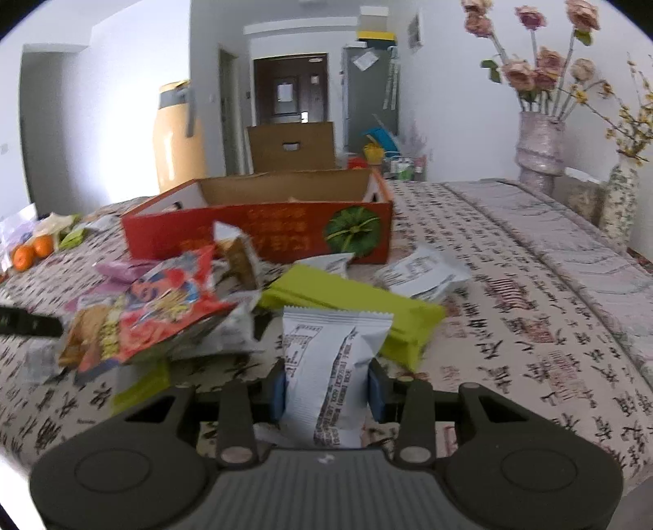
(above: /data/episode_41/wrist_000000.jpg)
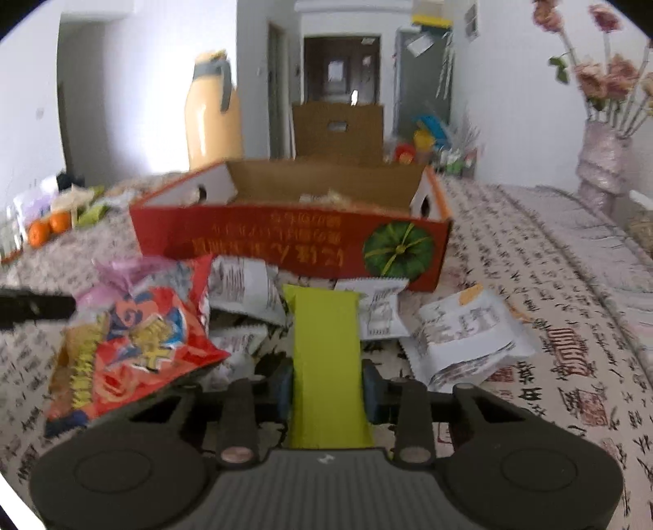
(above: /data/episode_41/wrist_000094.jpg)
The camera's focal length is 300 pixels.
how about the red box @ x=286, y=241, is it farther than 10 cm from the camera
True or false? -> true
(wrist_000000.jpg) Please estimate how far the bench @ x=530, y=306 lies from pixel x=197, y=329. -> 27.9 cm
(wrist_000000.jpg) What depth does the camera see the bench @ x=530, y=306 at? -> 24.4 cm
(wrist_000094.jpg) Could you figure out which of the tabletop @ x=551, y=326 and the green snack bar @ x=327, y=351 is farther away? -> the tabletop
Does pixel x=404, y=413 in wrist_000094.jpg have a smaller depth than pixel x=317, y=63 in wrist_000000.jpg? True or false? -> true
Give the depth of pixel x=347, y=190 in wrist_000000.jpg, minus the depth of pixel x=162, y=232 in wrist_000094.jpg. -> 21.3 cm
